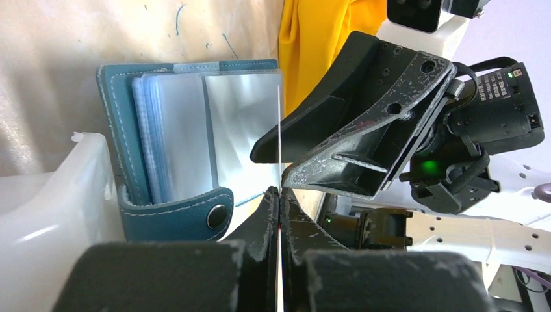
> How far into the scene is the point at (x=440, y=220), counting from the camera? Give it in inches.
That's 17 inches.
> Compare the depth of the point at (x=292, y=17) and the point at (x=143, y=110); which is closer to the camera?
The point at (x=143, y=110) is nearer.
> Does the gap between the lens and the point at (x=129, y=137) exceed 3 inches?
yep
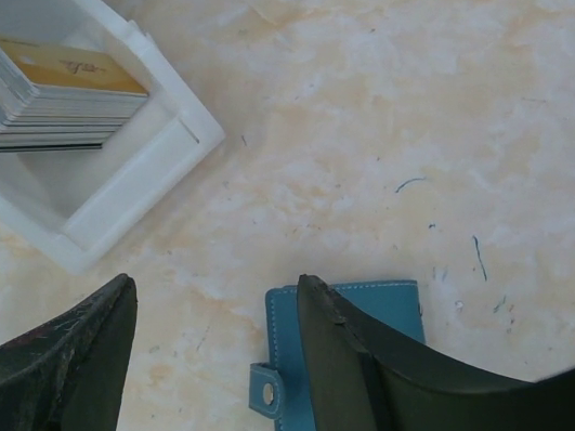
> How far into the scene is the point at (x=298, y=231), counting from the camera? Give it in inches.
That's 11 inches.
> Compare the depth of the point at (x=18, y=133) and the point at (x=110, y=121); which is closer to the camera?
The point at (x=18, y=133) is nearer.
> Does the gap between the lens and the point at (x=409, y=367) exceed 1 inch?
yep
